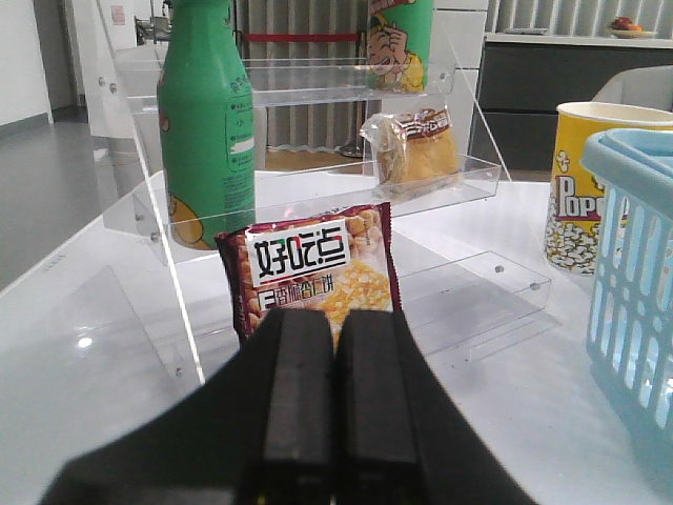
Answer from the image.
Could you estimate how far the surface at (x=170, y=451) is from the camera? Report lengths in centimetres. 6.6 cm or so.
Range to the surface at (x=382, y=235)? Report lengths in centimetres. That's 40.8 cm.
In this picture, how far from the camera is the surface at (x=127, y=383)? Report lengths in centimetres. It's about 39.4 cm away.
What margin of depth does the surface at (x=535, y=229) have over the surface at (x=94, y=279)? Report lengths in centimetres. I'd say 16.9 cm.
From the viewpoint of this shot, is the surface at (x=487, y=392) under 70 cm away? yep
Where along the depth axis is the surface at (x=355, y=302), counting from the camera? Report lengths in centimetres. The camera is 39.3 cm from the surface at (x=355, y=302).
distance from the surface at (x=94, y=279) to the surface at (x=127, y=383)? Report lengths in centimetres. Approximately 19.1 cm.
